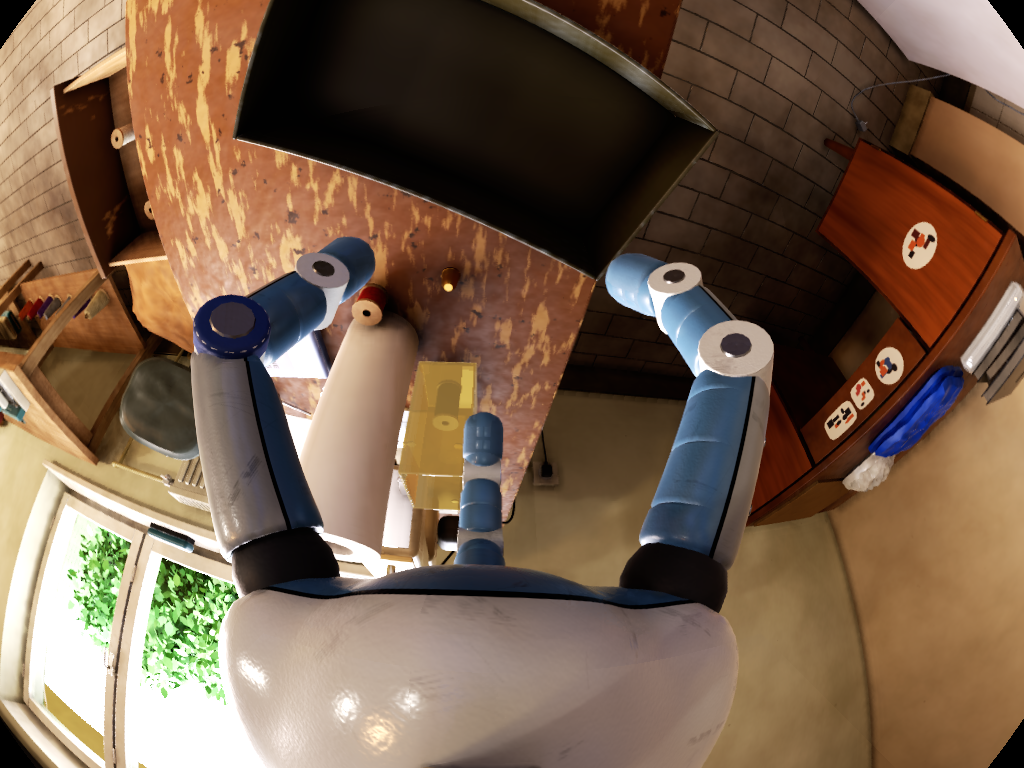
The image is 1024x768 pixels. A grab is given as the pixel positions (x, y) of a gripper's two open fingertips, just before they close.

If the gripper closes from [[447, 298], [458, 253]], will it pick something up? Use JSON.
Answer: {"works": true}

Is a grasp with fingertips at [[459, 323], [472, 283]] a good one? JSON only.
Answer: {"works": false, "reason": "misses"}

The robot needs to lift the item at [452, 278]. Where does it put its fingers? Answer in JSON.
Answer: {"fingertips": [[445, 297], [457, 253]]}

